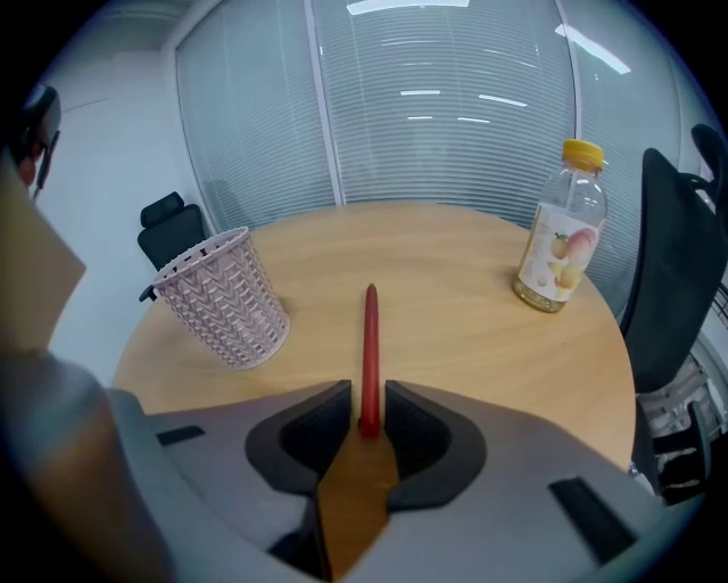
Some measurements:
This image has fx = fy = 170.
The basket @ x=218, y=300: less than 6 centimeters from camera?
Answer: nope
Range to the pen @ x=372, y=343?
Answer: 12.6 centimeters
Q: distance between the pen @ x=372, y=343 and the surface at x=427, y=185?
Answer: 77.0 centimeters
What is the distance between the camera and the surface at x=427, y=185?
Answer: 64.8 centimeters
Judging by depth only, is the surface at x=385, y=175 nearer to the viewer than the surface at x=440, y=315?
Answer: nope
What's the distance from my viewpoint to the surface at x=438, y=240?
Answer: 29.3 centimeters
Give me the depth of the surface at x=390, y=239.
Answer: 31.5 centimeters
